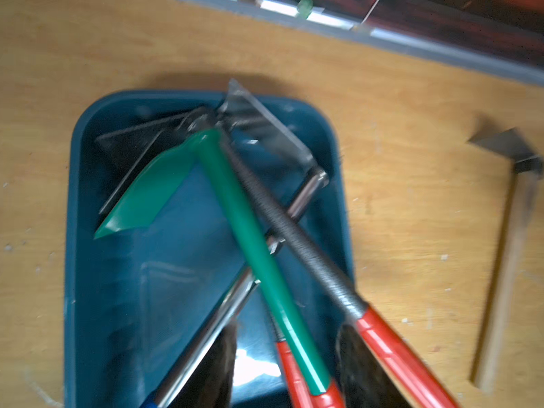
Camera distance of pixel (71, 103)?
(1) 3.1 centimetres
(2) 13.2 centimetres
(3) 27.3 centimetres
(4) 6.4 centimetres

3

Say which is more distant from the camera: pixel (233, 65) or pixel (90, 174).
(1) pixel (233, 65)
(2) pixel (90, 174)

1

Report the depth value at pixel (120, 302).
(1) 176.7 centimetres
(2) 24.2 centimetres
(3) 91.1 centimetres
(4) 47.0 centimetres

2

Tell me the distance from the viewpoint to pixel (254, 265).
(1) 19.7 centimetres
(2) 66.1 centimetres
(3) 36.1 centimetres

1

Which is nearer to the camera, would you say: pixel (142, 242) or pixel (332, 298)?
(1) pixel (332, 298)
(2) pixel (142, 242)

1

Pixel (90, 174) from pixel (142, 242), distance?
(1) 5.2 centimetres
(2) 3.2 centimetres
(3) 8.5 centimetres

3

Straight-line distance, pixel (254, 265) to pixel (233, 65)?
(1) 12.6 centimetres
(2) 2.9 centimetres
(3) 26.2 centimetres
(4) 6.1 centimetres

3

